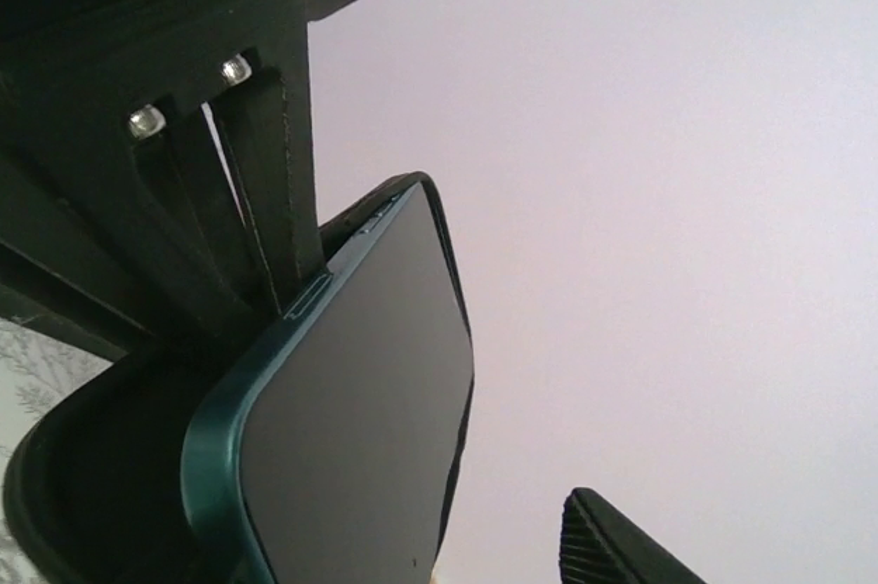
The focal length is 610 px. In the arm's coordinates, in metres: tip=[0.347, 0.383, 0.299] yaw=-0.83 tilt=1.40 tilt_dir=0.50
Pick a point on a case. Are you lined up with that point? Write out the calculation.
Case: pixel (99, 506)
Where the gripper would land, going straight down: (371, 543)
Offset right in the image ≈ -0.037 m
Offset up in the image ≈ -0.005 m, ignoring height (the point only appears above the landing spot because of the viewpoint)
Image right, in the arm's axes = (cos(yaw), sin(yaw)) = (cos(-0.83), sin(-0.83)) = (0.675, -0.738)
Image up, in the arm's axes = (-sin(yaw), cos(yaw)) = (0.738, 0.675)
Move = offset right × image right + offset up × image up = -0.037 × (0.675, -0.738) + (-0.005) × (0.738, 0.675) = (-0.029, 0.024) m
Target = tip + move = (0.347, 0.383) + (-0.029, 0.024) = (0.318, 0.407) m
Distance to move = √((-0.029)² + 0.024²) = 0.038 m
Lined up (within 0.02 m)? 0.038 ≥ 0.02, so no
